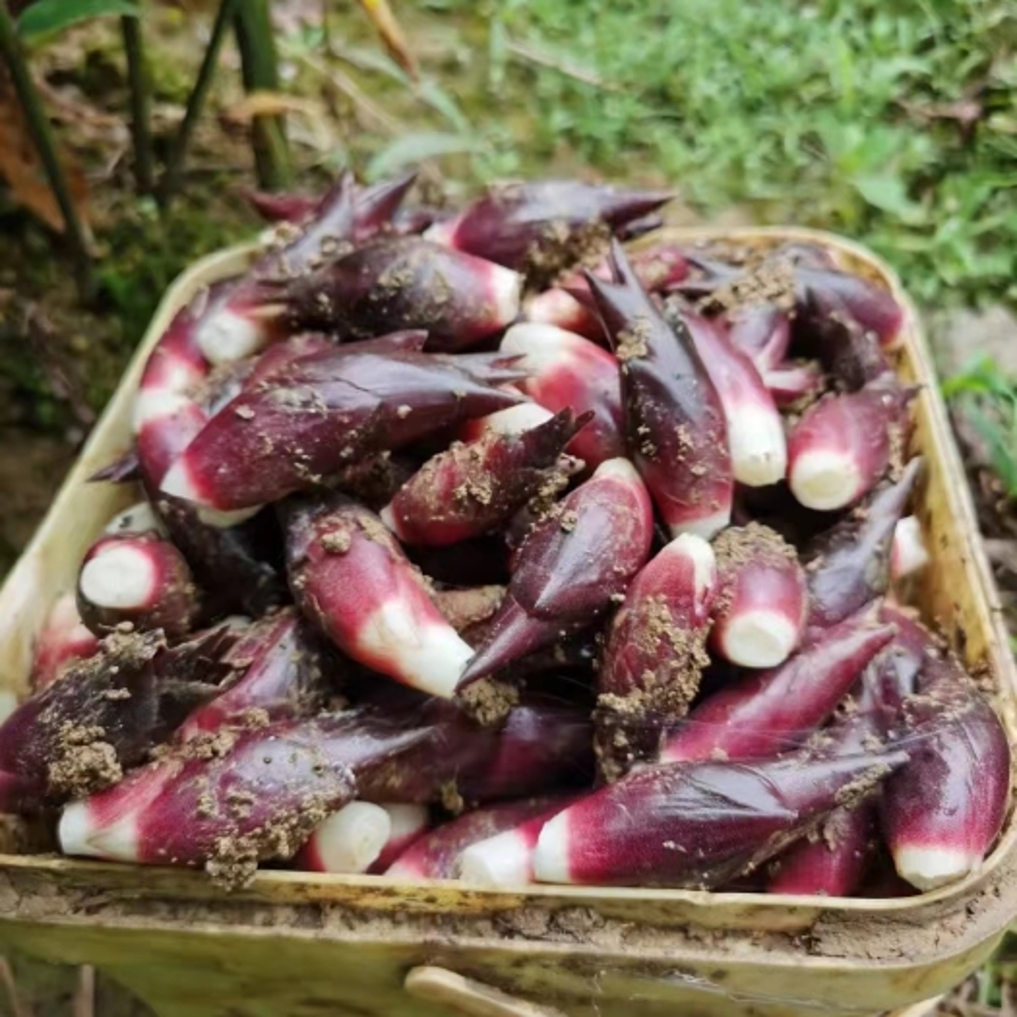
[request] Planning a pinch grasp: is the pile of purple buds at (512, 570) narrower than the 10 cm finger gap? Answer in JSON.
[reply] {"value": false}
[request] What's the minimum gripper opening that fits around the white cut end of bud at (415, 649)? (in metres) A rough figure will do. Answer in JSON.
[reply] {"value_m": 0.02}
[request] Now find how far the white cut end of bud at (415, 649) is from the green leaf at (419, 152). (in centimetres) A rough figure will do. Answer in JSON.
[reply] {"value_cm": 39}
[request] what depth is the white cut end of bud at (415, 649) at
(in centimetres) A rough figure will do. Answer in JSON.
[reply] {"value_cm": 52}
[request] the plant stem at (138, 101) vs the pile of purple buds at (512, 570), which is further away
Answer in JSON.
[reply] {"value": "plant stem"}
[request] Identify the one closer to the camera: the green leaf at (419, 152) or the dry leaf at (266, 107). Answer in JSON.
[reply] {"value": "dry leaf"}
